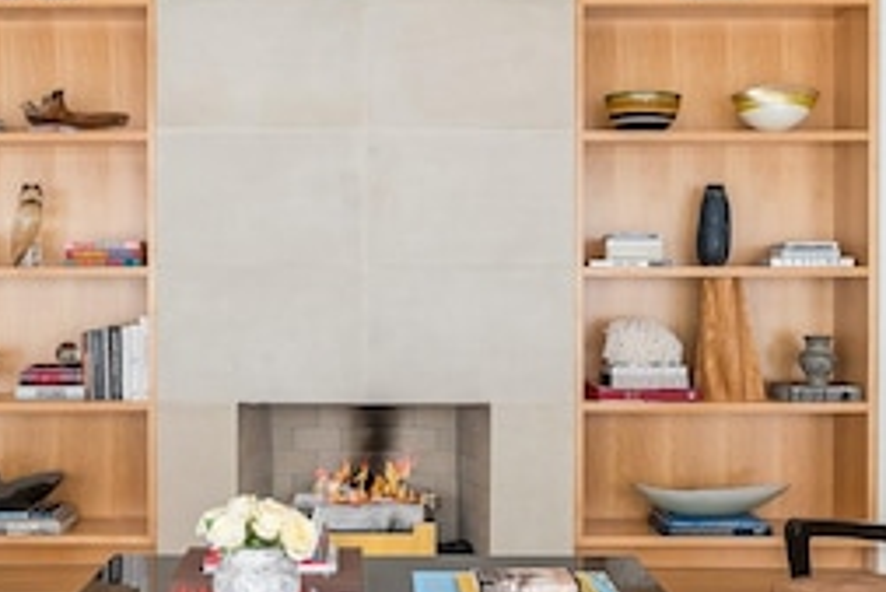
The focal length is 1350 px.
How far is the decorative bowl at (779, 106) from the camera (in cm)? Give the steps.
Edges: (731, 100), (817, 100)
Physical size ≈ 32.6 cm
Size in pixels = 817 − 731 = 86 px
Distance = focal length × physical size ÷ size in pixels = 1350 × 32.6 ÷ 86 = 511.7 cm
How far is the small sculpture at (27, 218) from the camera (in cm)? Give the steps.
Edges: (30, 181), (25, 267)
Physical size ≈ 34.1 cm
Size in pixels = √((30 − 25)² + (267 − 181)²) = 86 px
Distance = focal length × physical size ÷ size in pixels = 1350 × 34.1 ÷ 86 = 535.3 cm
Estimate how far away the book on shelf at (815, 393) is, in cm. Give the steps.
Edges: (766, 391), (864, 392)
Physical size ≈ 37.4 cm
Size in pixels = √((864 − 766)² + (392 − 391)²) = 98 px
Distance = focal length × physical size ÷ size in pixels = 1350 × 37.4 ÷ 98 = 515.2 cm
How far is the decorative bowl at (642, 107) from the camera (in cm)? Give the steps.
Edges: (603, 106), (680, 106)
Physical size ≈ 29.5 cm
Size in pixels = 680 − 603 = 77 px
Distance = focal length × physical size ÷ size in pixels = 1350 × 29.5 ÷ 77 = 517.2 cm
